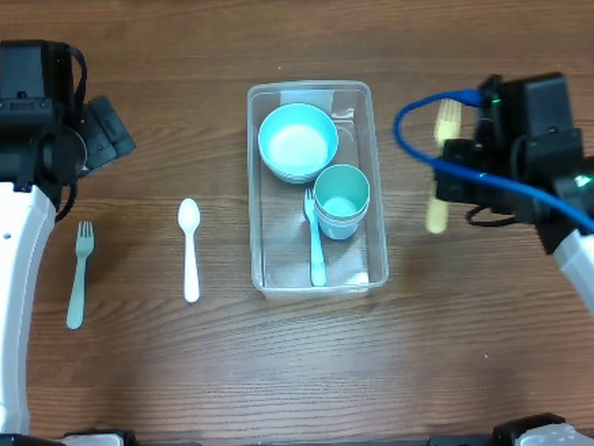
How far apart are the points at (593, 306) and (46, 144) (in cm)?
44.0
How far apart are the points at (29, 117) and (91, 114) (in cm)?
12.9
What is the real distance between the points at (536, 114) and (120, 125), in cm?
42.3
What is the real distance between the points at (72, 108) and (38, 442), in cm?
29.1
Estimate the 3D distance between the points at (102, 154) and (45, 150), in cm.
17.7
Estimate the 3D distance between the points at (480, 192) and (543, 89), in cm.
13.5
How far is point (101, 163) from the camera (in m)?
0.66
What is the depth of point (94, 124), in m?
0.65
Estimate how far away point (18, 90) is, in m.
0.52
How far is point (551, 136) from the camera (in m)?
0.53
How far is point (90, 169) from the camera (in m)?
0.66
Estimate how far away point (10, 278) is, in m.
0.43
